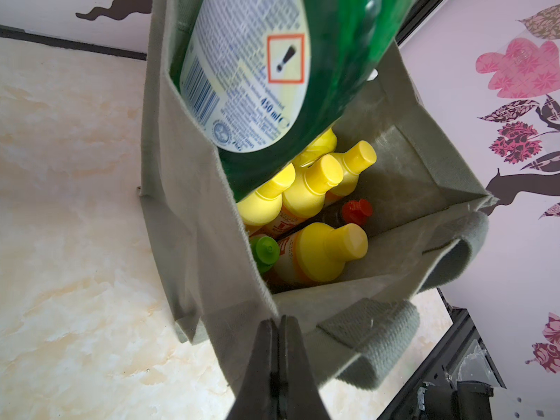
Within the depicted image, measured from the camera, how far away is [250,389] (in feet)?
0.204

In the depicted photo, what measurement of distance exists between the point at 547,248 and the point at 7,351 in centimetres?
92.4

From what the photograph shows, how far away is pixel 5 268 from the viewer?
0.807 feet

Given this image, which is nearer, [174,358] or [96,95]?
[174,358]

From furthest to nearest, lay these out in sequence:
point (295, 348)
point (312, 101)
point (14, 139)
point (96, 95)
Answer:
point (96, 95) > point (14, 139) > point (312, 101) > point (295, 348)

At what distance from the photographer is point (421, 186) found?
25.1 cm

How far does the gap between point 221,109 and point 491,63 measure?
73.8cm

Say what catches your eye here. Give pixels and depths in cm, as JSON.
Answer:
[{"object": "green dish soap bottle", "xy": [263, 72], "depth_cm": 10.1}]

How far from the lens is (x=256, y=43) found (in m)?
0.097

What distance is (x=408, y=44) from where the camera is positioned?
2.217ft

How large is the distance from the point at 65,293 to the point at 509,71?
895 mm

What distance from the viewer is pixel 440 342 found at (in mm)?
585

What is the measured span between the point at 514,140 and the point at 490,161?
0.058 metres

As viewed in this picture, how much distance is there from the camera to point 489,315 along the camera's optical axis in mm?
654

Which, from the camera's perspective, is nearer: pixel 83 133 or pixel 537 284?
pixel 83 133

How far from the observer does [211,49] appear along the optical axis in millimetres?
107

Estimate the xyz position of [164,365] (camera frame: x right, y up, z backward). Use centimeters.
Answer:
(-14.3, -17.9, -29.2)

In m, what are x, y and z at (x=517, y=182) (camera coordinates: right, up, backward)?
(0.553, 0.061, -0.558)
